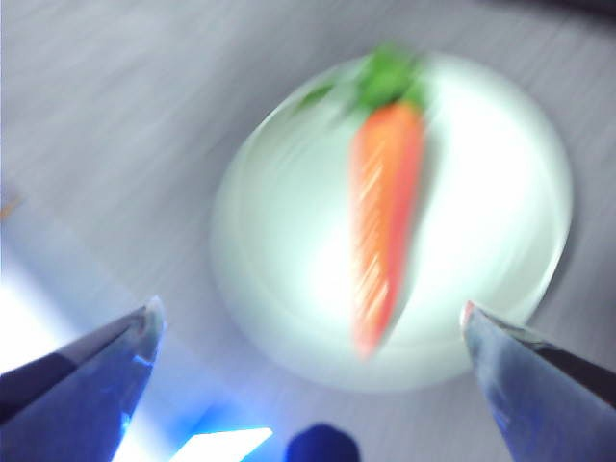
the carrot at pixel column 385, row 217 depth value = 239 mm
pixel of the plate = column 491, row 192
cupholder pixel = Cupholder not visible
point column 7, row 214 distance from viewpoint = 374 mm
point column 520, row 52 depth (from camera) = 279 mm
